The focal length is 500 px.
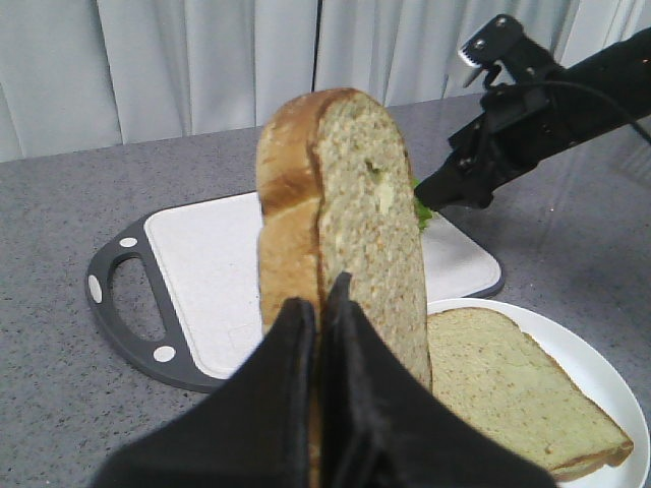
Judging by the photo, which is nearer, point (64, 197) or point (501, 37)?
point (501, 37)

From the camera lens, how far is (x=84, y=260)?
46.5 centimetres

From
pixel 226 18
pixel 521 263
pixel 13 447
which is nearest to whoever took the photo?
pixel 13 447

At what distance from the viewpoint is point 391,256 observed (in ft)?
0.572

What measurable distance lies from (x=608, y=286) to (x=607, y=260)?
4.5 cm

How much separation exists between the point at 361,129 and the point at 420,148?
0.576m

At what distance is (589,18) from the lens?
982mm

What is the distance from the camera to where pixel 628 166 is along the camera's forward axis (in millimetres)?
715

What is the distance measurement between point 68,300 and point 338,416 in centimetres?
39.8

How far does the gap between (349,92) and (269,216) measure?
5.2cm

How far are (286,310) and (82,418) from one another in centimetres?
28.7

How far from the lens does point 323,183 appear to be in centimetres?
13.1

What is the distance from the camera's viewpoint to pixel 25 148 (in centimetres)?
60.9

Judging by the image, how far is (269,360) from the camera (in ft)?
0.294

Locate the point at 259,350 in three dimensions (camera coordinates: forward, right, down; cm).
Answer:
(9.5, -1.3, 2.4)

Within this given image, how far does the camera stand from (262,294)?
130mm

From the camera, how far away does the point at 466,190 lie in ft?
1.388

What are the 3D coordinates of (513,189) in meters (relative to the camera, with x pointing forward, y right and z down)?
(0.636, 0.237, -0.040)

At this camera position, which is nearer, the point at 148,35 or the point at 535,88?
the point at 535,88

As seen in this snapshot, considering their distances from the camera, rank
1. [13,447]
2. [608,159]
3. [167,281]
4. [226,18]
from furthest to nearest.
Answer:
[608,159]
[226,18]
[167,281]
[13,447]

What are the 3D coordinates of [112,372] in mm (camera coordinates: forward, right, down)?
(364, -155, 110)

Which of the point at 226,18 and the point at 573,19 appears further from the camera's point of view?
the point at 573,19

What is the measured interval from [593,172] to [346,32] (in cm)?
40.1
